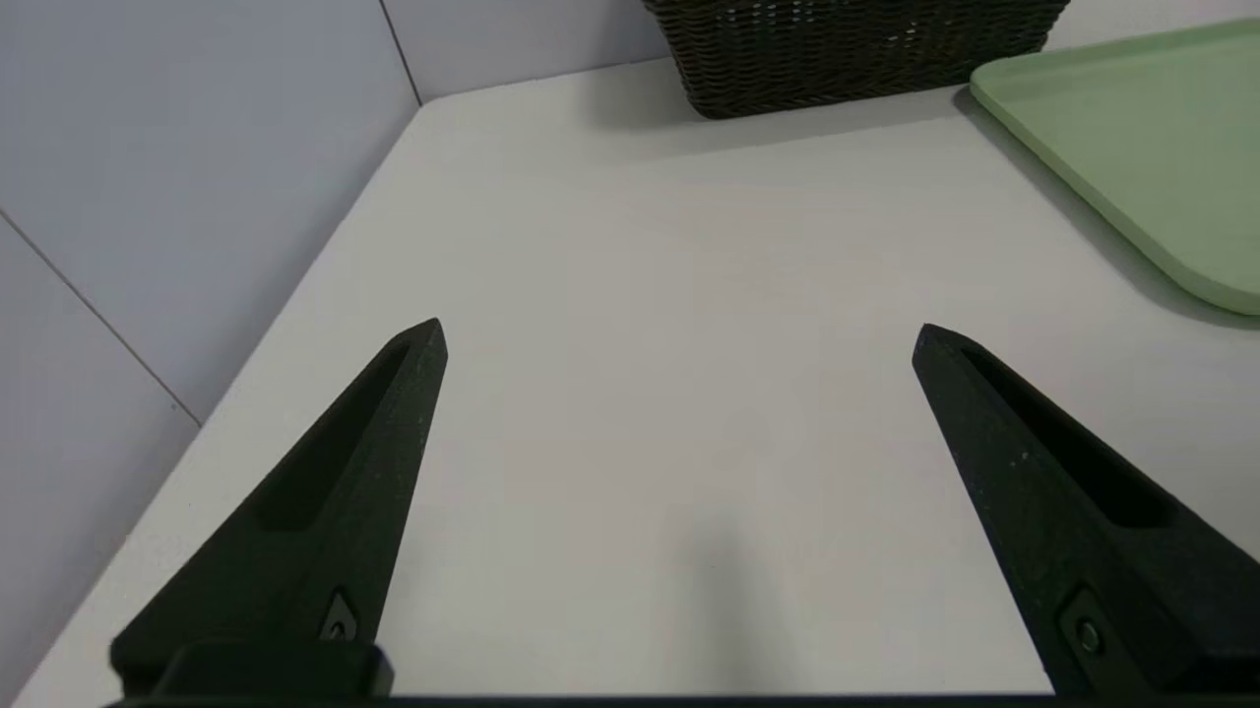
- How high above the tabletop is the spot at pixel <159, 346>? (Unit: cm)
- approximately 3.1 cm
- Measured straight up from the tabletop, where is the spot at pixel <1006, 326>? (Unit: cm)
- approximately 0.0 cm
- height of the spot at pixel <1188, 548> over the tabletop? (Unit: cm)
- approximately 11.0 cm
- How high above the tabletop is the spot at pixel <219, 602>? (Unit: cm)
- approximately 12.9 cm
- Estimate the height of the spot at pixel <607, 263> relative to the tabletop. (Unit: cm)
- approximately 0.0 cm
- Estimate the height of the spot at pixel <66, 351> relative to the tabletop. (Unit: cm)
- approximately 5.9 cm
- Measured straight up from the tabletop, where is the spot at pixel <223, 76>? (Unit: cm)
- approximately 10.5 cm
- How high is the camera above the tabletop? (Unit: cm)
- approximately 18.2 cm
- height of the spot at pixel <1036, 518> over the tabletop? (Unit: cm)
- approximately 10.1 cm
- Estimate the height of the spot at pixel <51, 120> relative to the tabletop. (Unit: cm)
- approximately 12.5 cm
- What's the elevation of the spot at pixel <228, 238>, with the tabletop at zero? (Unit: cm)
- approximately 4.1 cm
